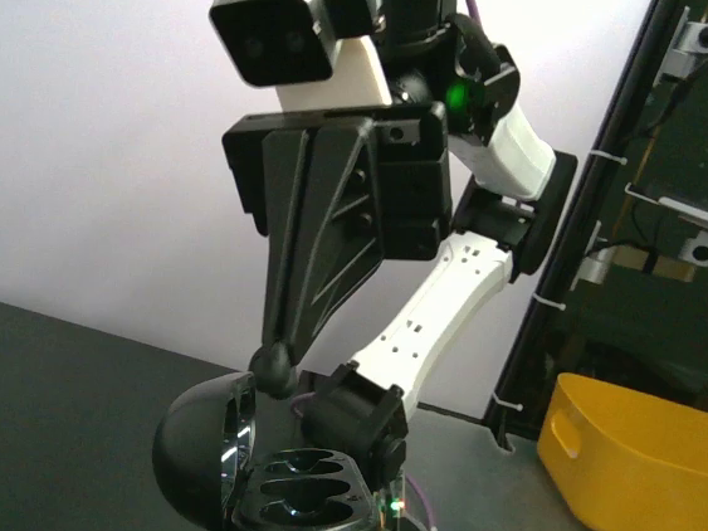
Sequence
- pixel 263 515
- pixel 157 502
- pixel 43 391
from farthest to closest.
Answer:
pixel 43 391
pixel 157 502
pixel 263 515

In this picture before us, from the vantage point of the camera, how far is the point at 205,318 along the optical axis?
2.451 feet

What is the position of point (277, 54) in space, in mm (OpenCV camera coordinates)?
(-31, -85, 217)

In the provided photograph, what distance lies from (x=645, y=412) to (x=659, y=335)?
204.0 cm

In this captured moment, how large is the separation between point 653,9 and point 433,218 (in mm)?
622

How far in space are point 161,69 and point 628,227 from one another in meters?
0.643

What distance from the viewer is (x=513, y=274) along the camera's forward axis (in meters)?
0.558

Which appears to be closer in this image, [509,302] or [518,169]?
[518,169]

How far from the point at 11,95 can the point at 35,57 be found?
0.059 m

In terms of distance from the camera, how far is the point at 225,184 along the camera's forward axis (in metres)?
0.709

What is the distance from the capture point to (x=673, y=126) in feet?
2.319

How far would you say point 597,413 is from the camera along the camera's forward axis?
0.773m

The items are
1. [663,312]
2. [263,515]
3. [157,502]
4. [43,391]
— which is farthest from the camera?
[663,312]

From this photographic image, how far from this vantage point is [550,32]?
691mm

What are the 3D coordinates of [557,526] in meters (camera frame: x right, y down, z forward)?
(0.225, 0.291, 0.630)

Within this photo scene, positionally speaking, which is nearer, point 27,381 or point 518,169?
point 518,169

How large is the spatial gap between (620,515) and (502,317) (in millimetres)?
274

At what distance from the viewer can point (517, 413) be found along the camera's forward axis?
2.644ft

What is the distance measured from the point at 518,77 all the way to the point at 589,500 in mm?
497

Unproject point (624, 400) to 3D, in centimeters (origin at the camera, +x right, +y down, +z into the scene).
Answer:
(36.5, 18.4, 77.7)

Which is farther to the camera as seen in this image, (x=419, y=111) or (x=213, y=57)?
(x=213, y=57)

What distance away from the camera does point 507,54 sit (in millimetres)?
345

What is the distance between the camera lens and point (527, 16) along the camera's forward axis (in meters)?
0.685
